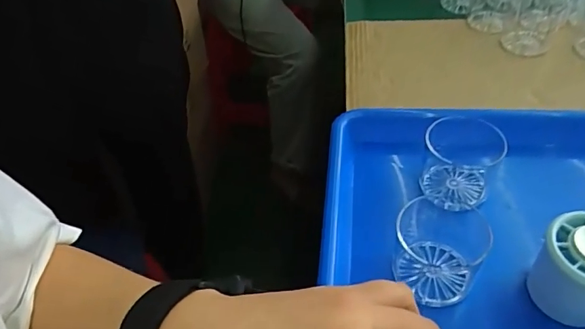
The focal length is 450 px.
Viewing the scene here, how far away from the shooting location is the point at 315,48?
1040mm

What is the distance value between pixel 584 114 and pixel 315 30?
2.734 feet

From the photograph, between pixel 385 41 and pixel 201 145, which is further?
pixel 201 145

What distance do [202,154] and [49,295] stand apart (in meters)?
0.880

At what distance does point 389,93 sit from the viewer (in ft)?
1.755

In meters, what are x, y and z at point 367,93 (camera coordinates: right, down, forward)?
(0.090, -0.085, 0.538)

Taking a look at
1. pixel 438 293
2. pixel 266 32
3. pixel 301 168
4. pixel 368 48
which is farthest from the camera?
pixel 301 168

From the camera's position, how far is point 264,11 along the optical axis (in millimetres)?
1064

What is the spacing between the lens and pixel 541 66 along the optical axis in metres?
0.500

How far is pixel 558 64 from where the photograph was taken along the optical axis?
502 millimetres

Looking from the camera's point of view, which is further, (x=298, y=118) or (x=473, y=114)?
(x=298, y=118)

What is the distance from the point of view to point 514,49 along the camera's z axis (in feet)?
1.712

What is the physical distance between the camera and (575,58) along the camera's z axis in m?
0.507

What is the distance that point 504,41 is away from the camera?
1.734ft

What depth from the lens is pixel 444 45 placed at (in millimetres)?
542

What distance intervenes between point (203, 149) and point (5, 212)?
921mm

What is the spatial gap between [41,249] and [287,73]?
33.53 inches

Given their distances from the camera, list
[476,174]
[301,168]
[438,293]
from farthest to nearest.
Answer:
[301,168] → [476,174] → [438,293]

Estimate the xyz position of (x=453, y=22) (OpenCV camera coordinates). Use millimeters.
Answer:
(204, -179, 565)

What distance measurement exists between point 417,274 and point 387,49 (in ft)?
0.992

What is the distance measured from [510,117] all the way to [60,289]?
391mm

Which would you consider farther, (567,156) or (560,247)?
(567,156)

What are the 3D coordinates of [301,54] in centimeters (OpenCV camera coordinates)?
(2.2, -25.8, 105.4)
